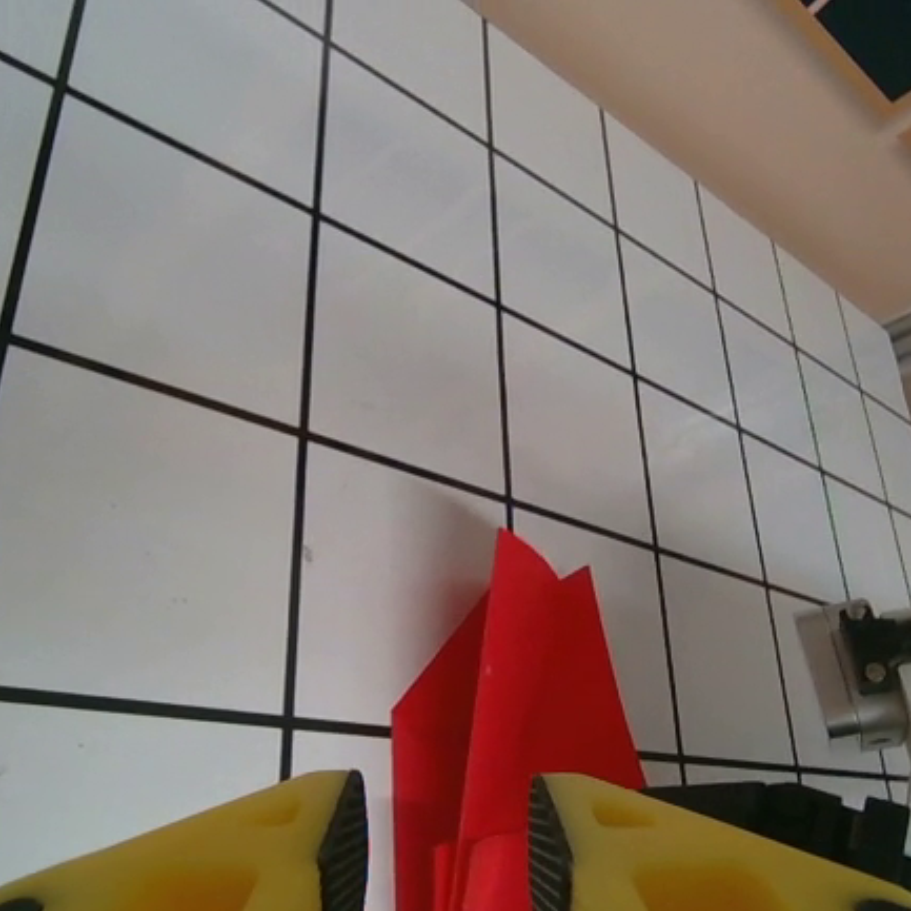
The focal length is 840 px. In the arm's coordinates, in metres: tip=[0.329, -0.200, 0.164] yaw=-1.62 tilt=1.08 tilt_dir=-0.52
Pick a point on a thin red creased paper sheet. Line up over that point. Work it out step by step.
Thin red creased paper sheet: pixel (516, 701)
Where the gripper would land: (30, 857)
Error right in the picture: about 0.144 m
Error up in the picture: about 0.054 m
Picture right, in the arm's axes = (cos(yaw), sin(yaw)) = (cos(-1.62), sin(-1.62)) = (-0.049, -0.999)
Picture up, in the arm's axes = (-sin(yaw), cos(yaw)) = (0.999, -0.049)
Move = error right * picture right + error up * picture up = 0.144 * (-0.049, -0.999) + 0.054 * (0.999, -0.049) = (0.047, -0.147) m
Target = tip + move = (0.329, -0.200) + (0.047, -0.147) = (0.376, -0.347) m
Distance to move = sqrt(0.047^2 + (-0.147)^2) = 0.154 m
Lined up before moving (within 0.02 m)? 0.154 >= 0.02, so no
